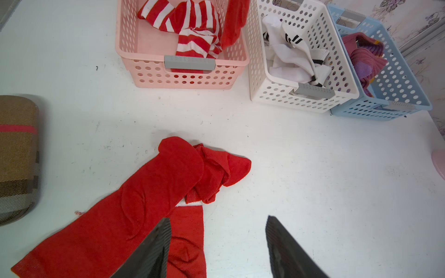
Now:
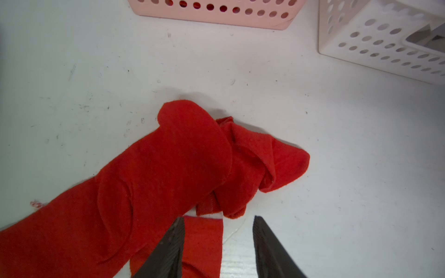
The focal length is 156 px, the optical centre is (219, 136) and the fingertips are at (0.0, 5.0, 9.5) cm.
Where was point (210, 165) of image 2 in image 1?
[192, 171]
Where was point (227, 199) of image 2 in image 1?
[203, 192]
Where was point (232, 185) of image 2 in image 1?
[205, 183]
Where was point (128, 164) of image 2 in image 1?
[140, 179]
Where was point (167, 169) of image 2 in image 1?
[165, 178]
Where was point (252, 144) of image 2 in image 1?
[215, 158]
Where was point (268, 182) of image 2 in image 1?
[226, 179]
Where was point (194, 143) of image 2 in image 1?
[181, 161]
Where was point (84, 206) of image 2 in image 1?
[113, 208]
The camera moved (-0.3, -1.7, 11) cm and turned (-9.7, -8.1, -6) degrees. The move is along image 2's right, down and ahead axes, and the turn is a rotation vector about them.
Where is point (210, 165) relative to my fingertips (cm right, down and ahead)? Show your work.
In image 1: (192, 171)
Lens distortion: small, but non-square pixels can throw off triangulation
Depth by eye ≈ 13.0 cm
Right of the camera = (x − centre x) × depth / focal length = (210 − 219) × 13.0 / 156 = -0.8 cm
Down from the camera = (y − centre y) × depth / focal length = (165 − 136) × 13.0 / 156 = 2.4 cm
Offset = (right, down, depth) − fingertips = (-0.8, 2.4, 13.0) − (0.0, 5.0, 9.5) = (-0.8, -2.6, 3.5) cm
Would the fingertips close on that exact spot? no
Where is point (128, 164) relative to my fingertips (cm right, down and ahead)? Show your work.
In image 1: (140, 179)
Lens distortion: small
With the camera's turn undone = (140, 179) rotated by (9.7, 8.1, 6) degrees = (165, 143)
Disparity in x = 165 − 128 = 37 px
Pixels from centre = 165 − 219 = -54 px
Depth = (focal length × move right − pixels from centre × move ahead) / disparity = (156 × (-0.3) − (-54) × 11) / 37 = (-46.8 − (-594)) / 37 = 547.2 / 37 = 14.8 cm
Right of the camera ≈ -8.6 cm
Down from the camera ≈ 2.5 cm
Offset = (right, down, depth) − fingertips = (-8.6, 2.5, 14.8) − (0.0, 5.0, 9.5) = (-8.6, -2.5, 5.3) cm
Would the fingertips close on that exact spot? no
